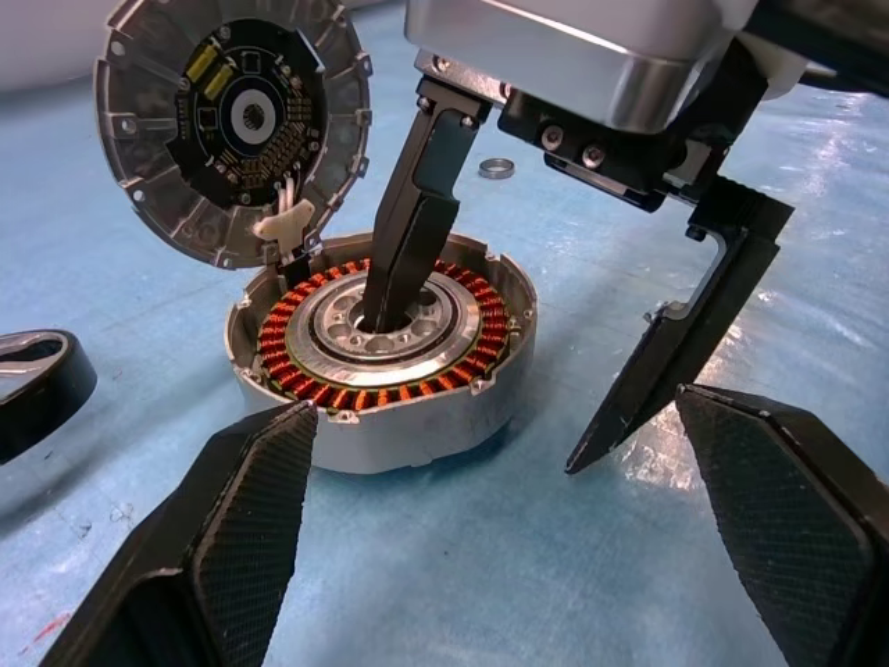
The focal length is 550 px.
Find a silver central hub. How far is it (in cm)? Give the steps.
Location: (328, 341)
Edges: (288, 329), (478, 329)
Size in pixels = 478 - 288 = 190 px
Physical size: about 5.5 cm
Depth = focal length * physical size / size in pixels = 550 * 5.5 / 190 = 15.9 cm
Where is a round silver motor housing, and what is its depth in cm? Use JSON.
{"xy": [414, 431], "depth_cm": 13.8}
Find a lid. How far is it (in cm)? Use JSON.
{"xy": [227, 97], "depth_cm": 14.1}
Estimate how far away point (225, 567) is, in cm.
6.5
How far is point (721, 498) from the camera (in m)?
0.090
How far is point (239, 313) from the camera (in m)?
0.158
